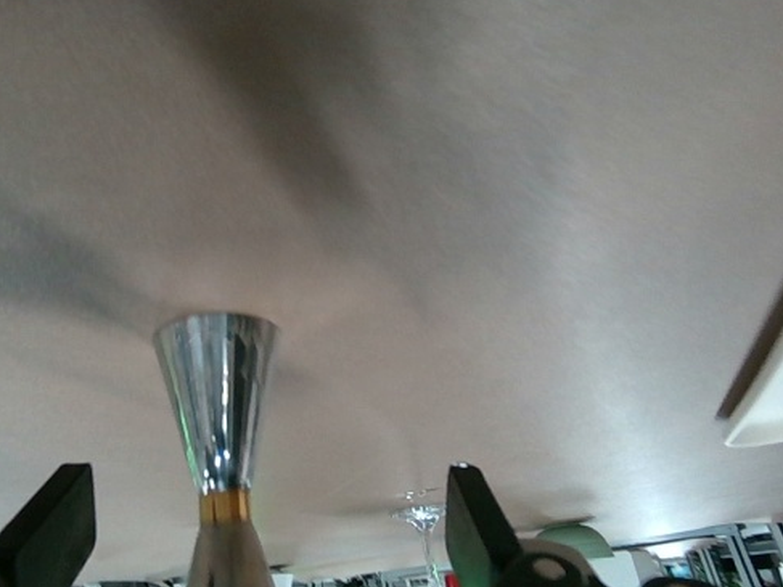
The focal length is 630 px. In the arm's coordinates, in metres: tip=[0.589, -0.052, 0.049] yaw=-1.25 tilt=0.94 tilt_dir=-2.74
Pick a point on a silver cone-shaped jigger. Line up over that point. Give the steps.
Silver cone-shaped jigger: at (213, 354)
Going straight down, the gripper lands at: (255, 340)
Error right in the image ≈ -0.012 m
Error up in the image ≈ 0.001 m
Image right, in the arm's axes = (cos(yaw), sin(yaw)) = (cos(-1.25), sin(-1.25)) = (0.315, -0.949)
Image up, in the arm's axes = (-sin(yaw), cos(yaw)) = (0.949, 0.315)
Move = error right * image right + error up * image up = -0.012 * (0.315, -0.949) + 0.001 * (0.949, 0.315) = (-0.003, 0.012) m
Goal = tip + move = (0.589, -0.052) + (-0.003, 0.012) = (0.586, -0.040) m
Distance to move = sqrt((-0.003)^2 + 0.012^2) = 0.012 m
Lined up to begin with (within 0.02 m)? 0.012 < 0.02, so yes
